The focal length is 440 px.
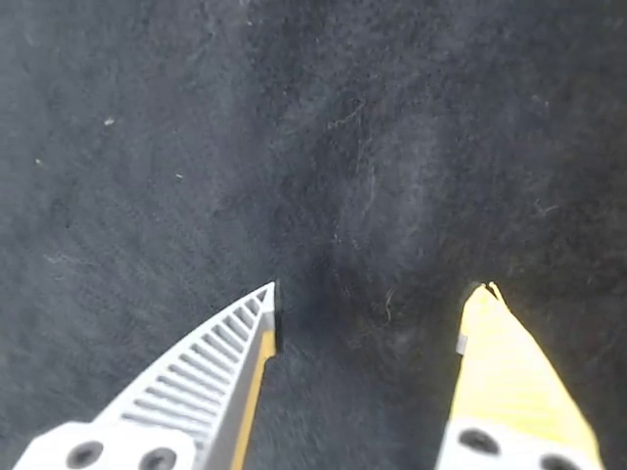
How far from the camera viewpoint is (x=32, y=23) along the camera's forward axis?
131mm

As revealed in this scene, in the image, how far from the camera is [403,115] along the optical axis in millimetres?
127

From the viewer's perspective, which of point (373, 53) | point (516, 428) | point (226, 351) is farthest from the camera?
point (373, 53)

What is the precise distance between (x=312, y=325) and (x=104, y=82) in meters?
0.09

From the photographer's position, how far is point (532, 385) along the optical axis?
0.09 meters

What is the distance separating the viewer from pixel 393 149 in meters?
0.13

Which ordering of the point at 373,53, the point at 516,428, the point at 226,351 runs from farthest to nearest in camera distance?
the point at 373,53, the point at 226,351, the point at 516,428

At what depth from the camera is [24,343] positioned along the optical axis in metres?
0.14

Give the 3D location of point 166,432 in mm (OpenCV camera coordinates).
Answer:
(-23, 34, 74)

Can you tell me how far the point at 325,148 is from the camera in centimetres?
12.8

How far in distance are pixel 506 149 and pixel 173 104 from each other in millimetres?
96

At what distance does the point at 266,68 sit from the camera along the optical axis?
127mm

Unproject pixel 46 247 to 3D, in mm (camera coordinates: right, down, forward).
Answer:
(-79, 5, 137)

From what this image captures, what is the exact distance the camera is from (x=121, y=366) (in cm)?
13.8

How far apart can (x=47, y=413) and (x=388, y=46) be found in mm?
153

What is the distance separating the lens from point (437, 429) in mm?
134

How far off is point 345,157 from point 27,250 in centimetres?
10.1

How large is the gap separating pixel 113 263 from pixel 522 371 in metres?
0.11

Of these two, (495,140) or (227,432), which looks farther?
(495,140)

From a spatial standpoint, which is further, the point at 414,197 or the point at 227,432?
the point at 414,197

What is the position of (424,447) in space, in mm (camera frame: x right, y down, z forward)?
(37, 66, 135)

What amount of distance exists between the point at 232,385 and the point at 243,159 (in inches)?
2.58

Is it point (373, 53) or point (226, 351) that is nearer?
point (226, 351)
